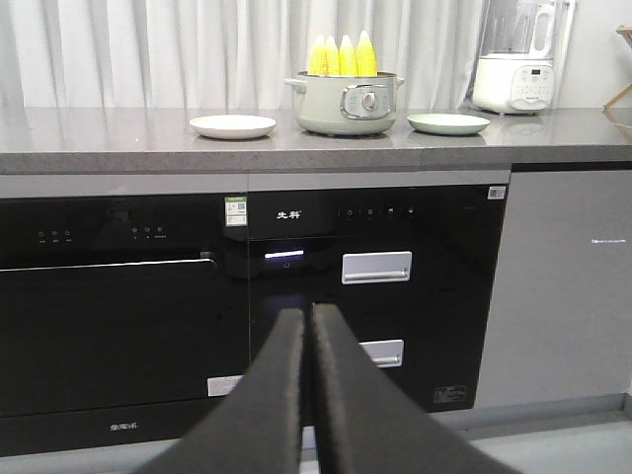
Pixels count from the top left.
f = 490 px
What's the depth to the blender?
1.47 m
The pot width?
0.12 m
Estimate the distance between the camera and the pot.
1.08 m
